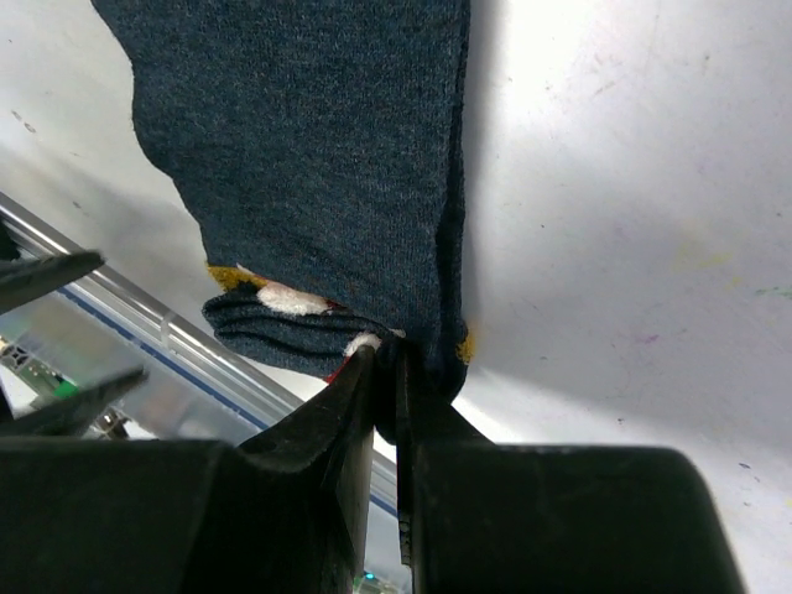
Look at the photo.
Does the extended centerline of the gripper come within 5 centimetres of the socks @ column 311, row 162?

No

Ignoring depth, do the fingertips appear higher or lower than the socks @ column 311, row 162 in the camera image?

Lower

